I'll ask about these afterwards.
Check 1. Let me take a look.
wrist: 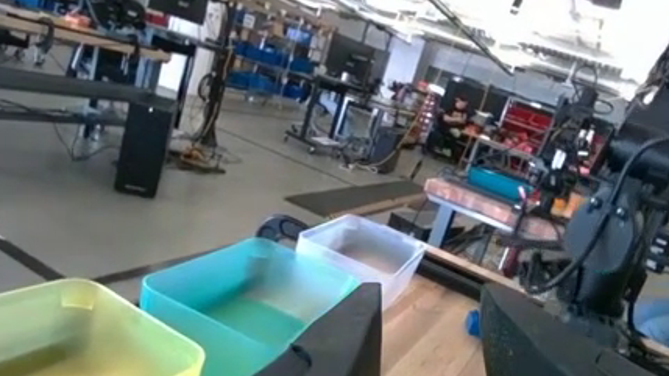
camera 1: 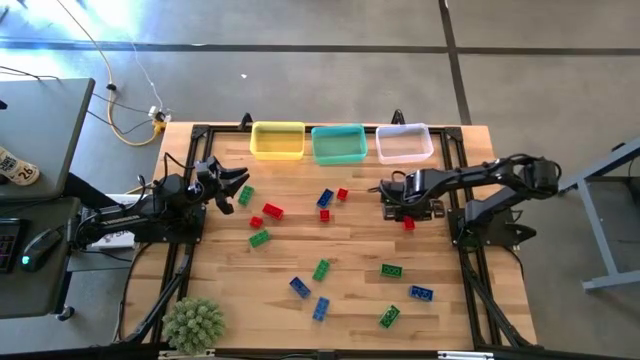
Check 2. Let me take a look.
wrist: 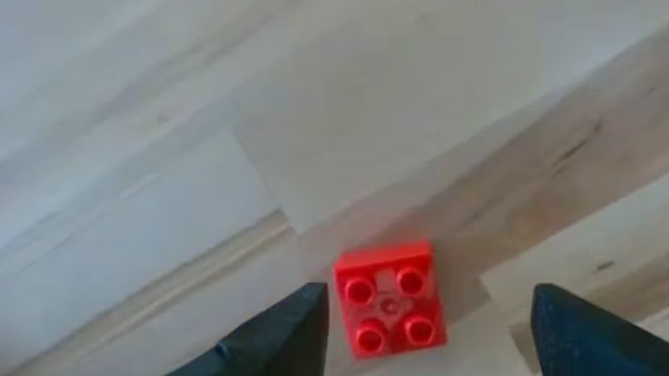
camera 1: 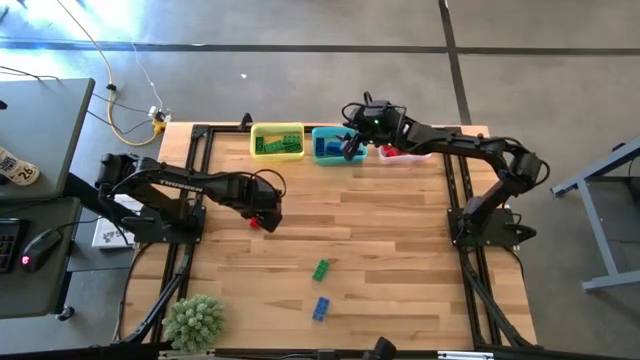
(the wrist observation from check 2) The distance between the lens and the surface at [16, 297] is 0.6 feet.
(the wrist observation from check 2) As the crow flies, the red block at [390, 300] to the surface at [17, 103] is 0.5 feet.
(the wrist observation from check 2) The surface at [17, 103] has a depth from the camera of 0.6 feet.
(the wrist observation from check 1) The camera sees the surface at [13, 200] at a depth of 9.4 feet.
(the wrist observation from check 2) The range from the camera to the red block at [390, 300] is 0.5 feet.
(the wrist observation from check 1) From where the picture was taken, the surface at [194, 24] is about 15.8 feet away.
